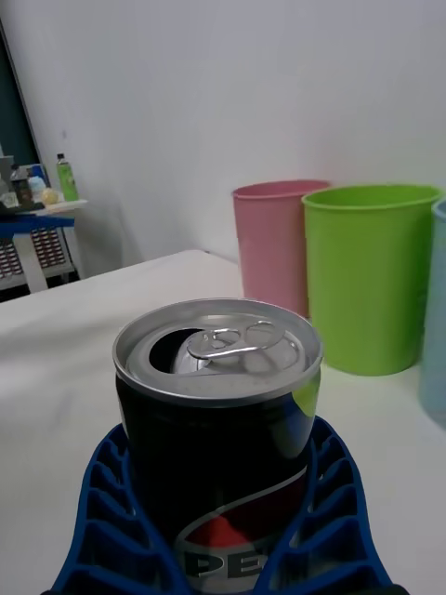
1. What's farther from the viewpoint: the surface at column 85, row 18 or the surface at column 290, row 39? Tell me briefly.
The surface at column 85, row 18 is farther.
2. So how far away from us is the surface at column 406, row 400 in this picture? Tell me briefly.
Around 426 mm.
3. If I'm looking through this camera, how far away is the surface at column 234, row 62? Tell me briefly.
724 mm or so.
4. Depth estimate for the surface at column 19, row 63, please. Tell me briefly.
Close to 2513 mm.
